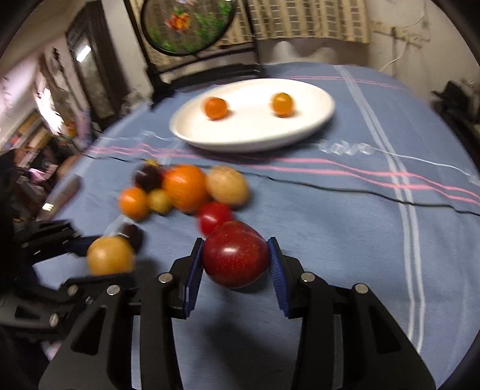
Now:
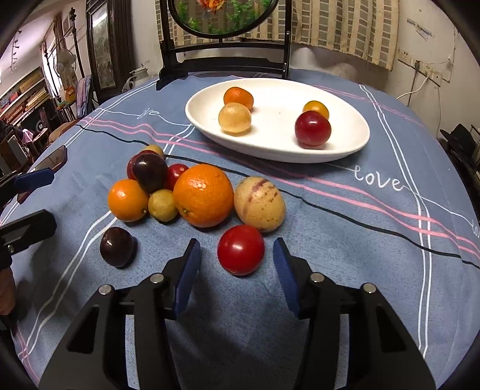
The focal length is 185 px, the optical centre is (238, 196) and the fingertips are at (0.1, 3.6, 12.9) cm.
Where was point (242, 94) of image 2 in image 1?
[216, 101]
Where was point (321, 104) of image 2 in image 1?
[283, 94]
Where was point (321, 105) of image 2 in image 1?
[284, 94]
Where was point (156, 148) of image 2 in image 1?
[152, 161]
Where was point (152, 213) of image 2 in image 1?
[153, 208]
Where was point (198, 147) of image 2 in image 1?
[186, 154]
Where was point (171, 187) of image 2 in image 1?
[165, 187]
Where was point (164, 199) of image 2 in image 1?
[161, 196]
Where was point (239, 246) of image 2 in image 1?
[209, 216]
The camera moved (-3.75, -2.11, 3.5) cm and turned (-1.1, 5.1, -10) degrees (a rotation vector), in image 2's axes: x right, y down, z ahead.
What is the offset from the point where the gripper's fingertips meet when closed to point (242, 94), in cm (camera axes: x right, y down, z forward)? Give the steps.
Same point in image 1: (216, 101)
Lens distortion: noticeable, but triangulation still works here
With the camera's turn undone = (216, 101) rotated by (1.1, -5.1, 10) degrees = (216, 92)
Parallax in x = 216 - 242 = -26 px
Pixels from centre = 216 - 238 = -22 px
Depth = (focal length · move right - pixels from centre · move ahead) / parallax = (185 · (-3.75) - (-22) · 3.5) / (-26) = (-693.75 - (-77)) / (-26) = -616.75 / (-26) = 23.7 cm
Right of the camera ≈ 0.7 cm
Down from the camera ≈ -14.7 cm
From the fingertips = (right, down, depth) - fingertips = (0.7, -14.7, 23.7) - (0.1, 3.6, 12.9) = (0.6, -18.3, 10.8) cm
Is that point where the fingertips would close? no
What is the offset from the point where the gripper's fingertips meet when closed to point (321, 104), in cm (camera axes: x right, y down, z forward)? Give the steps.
Same point in image 1: (283, 94)
Lens distortion: too large to triangulate
Depth ≈ 20.6 cm
Right of the camera ≈ 11.0 cm
Down from the camera ≈ -12.2 cm
From the fingertips = (right, down, depth) - fingertips = (11.0, -12.2, 20.6) - (0.1, 3.6, 12.9) = (10.9, -15.8, 7.7) cm
Is that point where the fingertips would close? no
